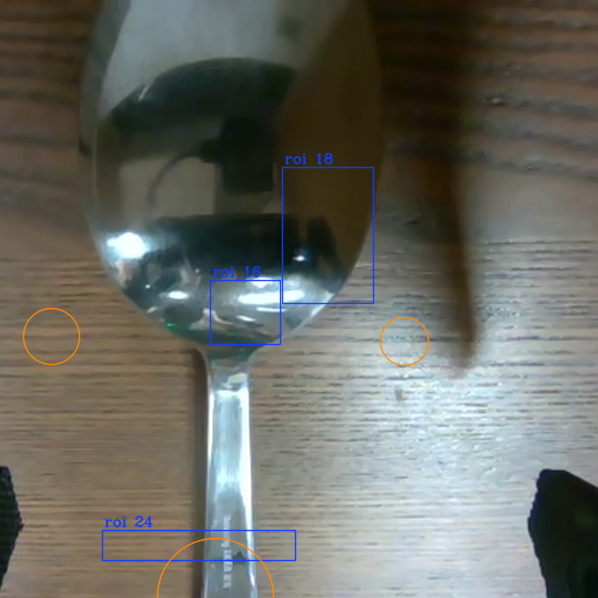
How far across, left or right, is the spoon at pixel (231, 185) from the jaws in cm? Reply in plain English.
0.5 centimeters to the left or so.
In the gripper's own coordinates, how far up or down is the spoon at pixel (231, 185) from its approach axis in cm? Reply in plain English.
5.4 centimeters up.
